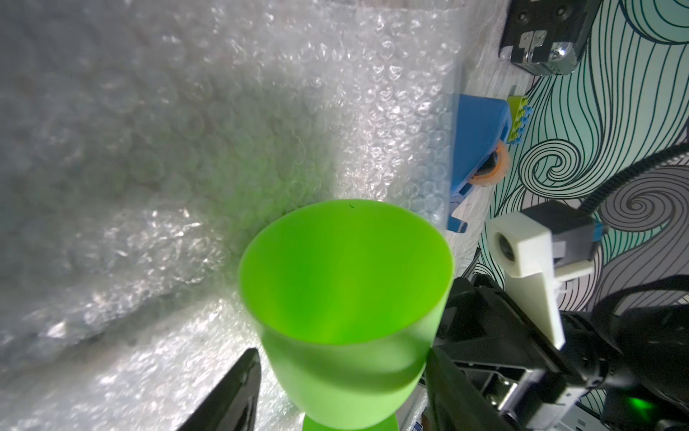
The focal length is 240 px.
<question>Find the gripper displacement, left-right and up-down in the camera view, that aligns it with the bubble wrap seen at <190, 117>. No need to be exact. Tell me briefly.</question>
<answer>Roughly 50 millimeters to the left and 80 millimeters up.</answer>
<question>What is the projected distance from the fingertips to the bubble wrap seen at <190, 117> along the approach direction? No need to be exact. Tell me briefly.</question>
<answer>The bubble wrap seen at <190, 117>: 25 millimeters.</answer>
